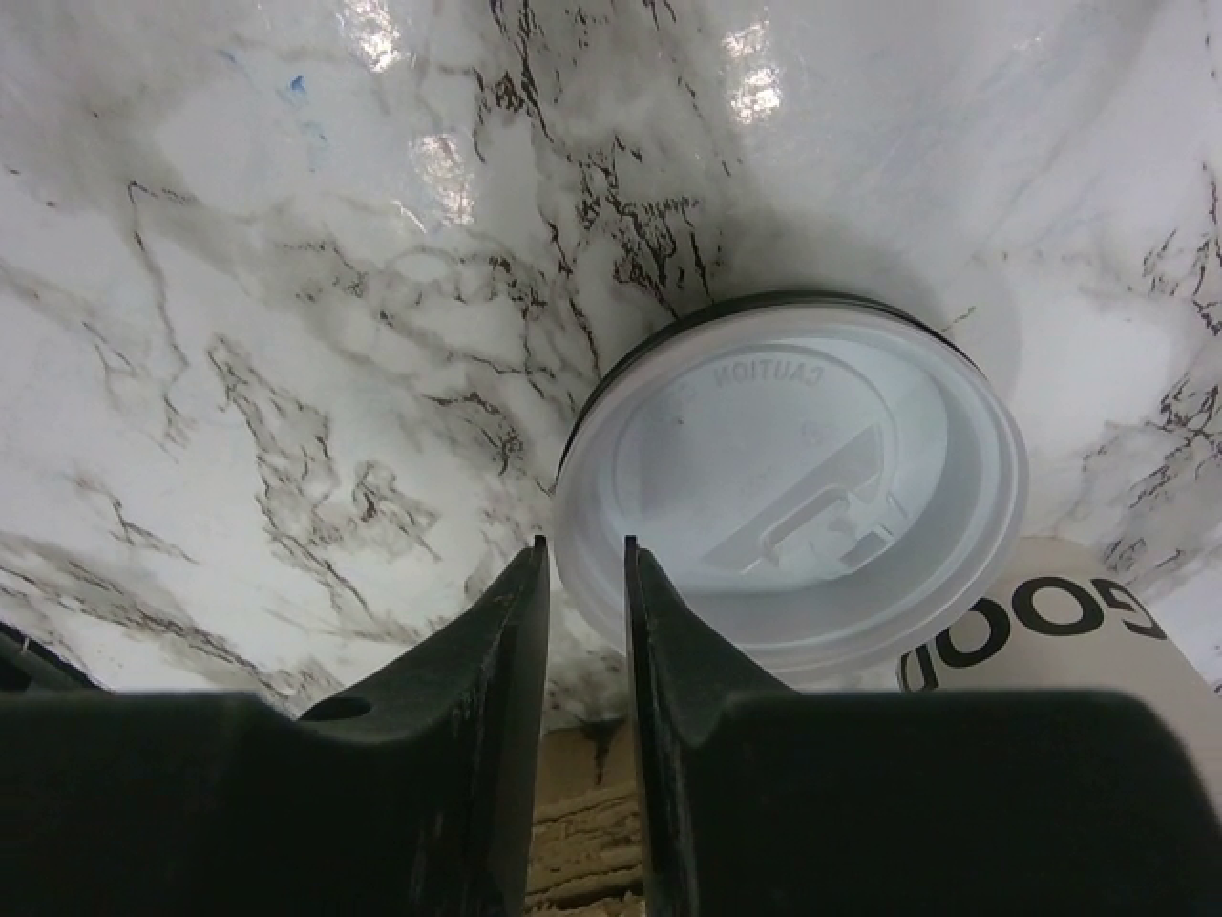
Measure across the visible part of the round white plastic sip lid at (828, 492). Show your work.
Actual size: about 9.6 cm
Edges: (572, 434), (1014, 535)
Apparent size = sqrt((1014 - 572)^2 + (535 - 434)^2) = 453 px
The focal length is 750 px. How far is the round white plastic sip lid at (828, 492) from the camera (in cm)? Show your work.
Depth = focal length * actual size / apparent size = 750 * 9.6 / 453 = 15.9 cm
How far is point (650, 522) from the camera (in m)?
0.170
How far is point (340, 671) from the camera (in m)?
0.233
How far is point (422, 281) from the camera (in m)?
0.141
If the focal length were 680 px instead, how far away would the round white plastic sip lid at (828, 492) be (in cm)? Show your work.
Depth = focal length * actual size / apparent size = 680 * 9.6 / 453 = 14.4 cm
